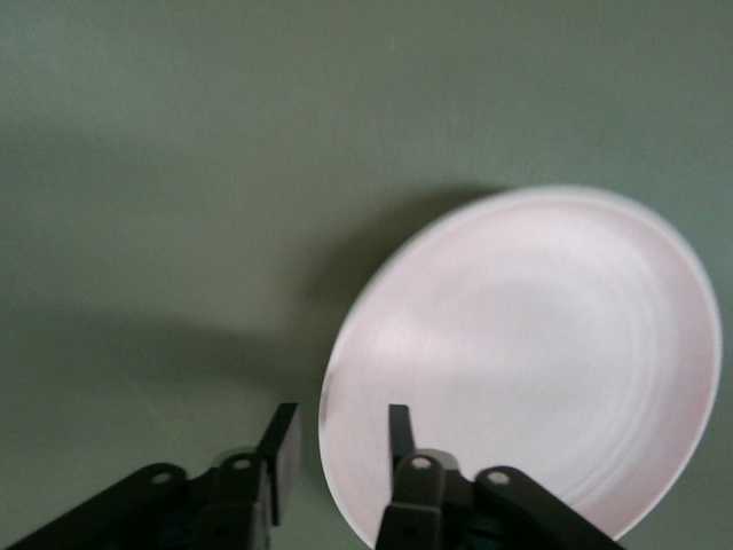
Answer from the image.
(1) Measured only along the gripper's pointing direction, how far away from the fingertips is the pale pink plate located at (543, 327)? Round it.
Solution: Around 5 centimeters
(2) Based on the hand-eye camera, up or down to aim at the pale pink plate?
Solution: Up
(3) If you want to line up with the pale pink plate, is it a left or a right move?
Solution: Right
